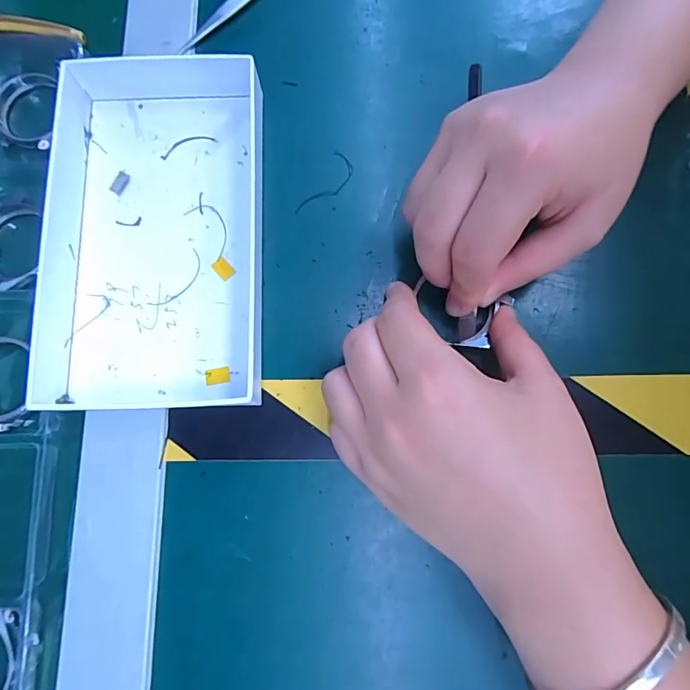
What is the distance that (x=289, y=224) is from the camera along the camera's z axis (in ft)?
0.769

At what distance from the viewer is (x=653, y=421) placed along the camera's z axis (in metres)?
0.216

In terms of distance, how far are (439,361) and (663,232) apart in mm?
165

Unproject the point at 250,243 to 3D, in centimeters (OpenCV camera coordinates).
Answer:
(-4.9, -5.3, 22.9)

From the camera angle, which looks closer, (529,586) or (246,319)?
(529,586)

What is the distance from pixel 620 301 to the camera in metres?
0.226

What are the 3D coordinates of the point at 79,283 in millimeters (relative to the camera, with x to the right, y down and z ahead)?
(-134, -31, 222)

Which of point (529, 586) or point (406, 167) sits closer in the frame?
point (529, 586)

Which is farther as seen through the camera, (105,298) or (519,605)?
(105,298)

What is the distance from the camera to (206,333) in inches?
8.66

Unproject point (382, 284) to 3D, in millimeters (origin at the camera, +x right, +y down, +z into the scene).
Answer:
(19, -31, 228)

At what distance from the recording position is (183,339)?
8.64 inches

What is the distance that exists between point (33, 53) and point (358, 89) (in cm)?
18.5

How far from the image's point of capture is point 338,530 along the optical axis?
207 millimetres

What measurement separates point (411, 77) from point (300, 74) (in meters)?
0.064

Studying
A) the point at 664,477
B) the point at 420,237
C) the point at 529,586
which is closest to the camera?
the point at 529,586

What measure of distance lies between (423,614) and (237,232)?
20.5 centimetres

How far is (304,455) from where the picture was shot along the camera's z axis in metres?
0.213

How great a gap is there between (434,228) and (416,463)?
3.73 inches

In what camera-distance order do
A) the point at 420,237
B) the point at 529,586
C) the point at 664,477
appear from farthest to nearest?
1. the point at 664,477
2. the point at 420,237
3. the point at 529,586

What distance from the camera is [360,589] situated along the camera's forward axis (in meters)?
0.201

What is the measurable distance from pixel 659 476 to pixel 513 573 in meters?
0.111

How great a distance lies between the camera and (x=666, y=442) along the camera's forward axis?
0.215 meters
